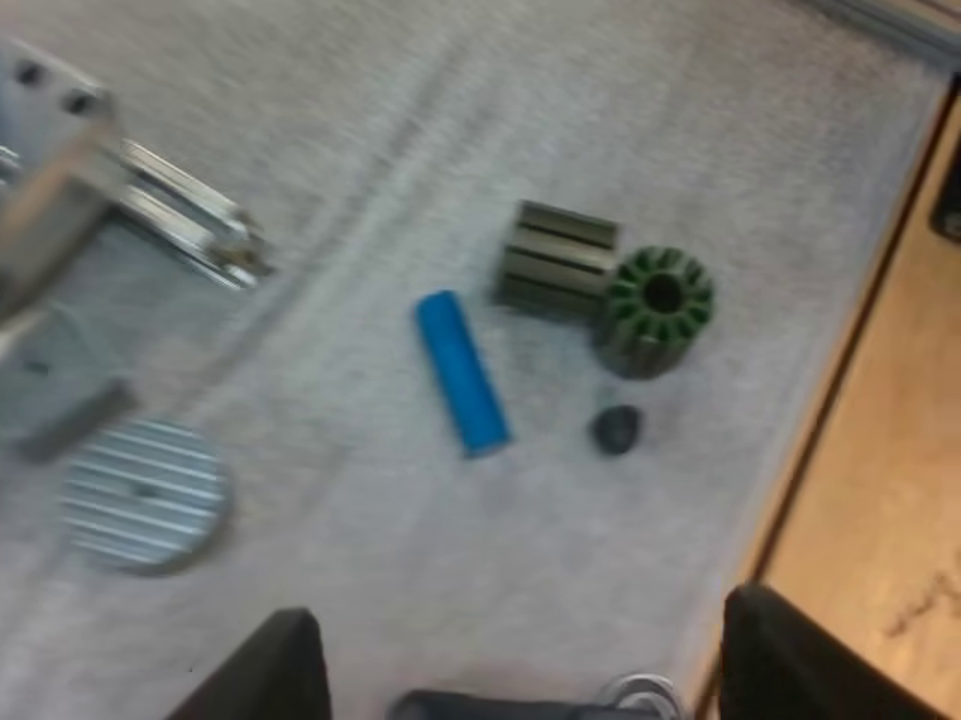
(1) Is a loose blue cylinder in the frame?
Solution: Yes.
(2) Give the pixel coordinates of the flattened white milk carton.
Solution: No flattened white milk carton in view, so I can't say.
